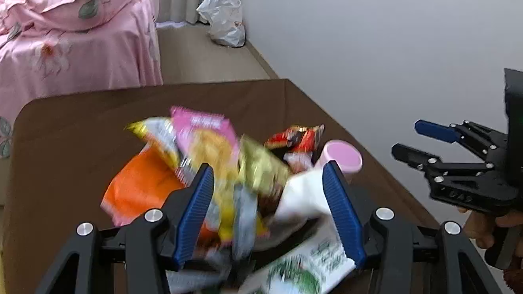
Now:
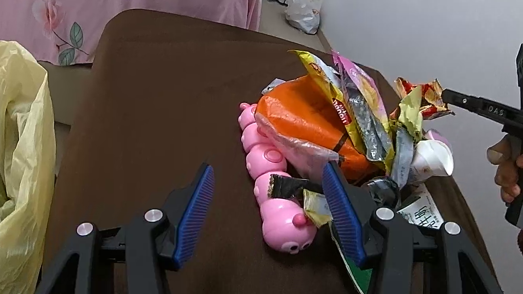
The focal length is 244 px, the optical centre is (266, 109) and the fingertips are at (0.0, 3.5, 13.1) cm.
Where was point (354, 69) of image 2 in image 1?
[188, 127]
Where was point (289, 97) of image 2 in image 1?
[138, 173]
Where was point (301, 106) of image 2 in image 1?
[148, 179]
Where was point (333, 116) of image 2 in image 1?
[176, 182]
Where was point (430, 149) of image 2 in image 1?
[300, 190]
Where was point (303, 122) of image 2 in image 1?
[146, 198]
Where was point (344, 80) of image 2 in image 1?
[177, 144]
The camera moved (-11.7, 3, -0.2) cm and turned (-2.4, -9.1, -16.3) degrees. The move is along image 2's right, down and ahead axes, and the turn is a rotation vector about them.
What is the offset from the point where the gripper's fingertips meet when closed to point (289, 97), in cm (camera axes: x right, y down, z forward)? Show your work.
In image 1: (138, 173)
Lens distortion: too large to triangulate
Depth by eye ≈ 21.6 cm
Right of the camera = (x − centre x) × depth ÷ focal length = (289 − 266) × 21.6 ÷ 244 = 2.0 cm
Down from the camera = (y − centre y) × depth ÷ focal length = (97 − 109) × 21.6 ÷ 244 = -1.1 cm
From the fingertips = (right, down, depth) − fingertips = (2.0, -1.1, 21.6) − (0.0, 3.5, 13.1) = (2.0, -4.6, 8.5) cm
If I closed now, would that point be between the fingertips? no
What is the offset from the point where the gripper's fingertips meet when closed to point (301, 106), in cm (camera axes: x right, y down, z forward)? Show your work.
In image 1: (148, 179)
Lens distortion: too large to triangulate
Depth by eye ≈ 20.9 cm
Right of the camera = (x − centre x) × depth ÷ focal length = (301 − 266) × 20.9 ÷ 244 = 3.0 cm
Down from the camera = (y − centre y) × depth ÷ focal length = (106 − 109) × 20.9 ÷ 244 = -0.3 cm
From the fingertips = (right, down, depth) − fingertips = (3.0, -0.3, 20.9) − (0.0, 3.5, 13.1) = (3.0, -3.8, 7.8) cm
If I closed now, would that point be between the fingertips? no
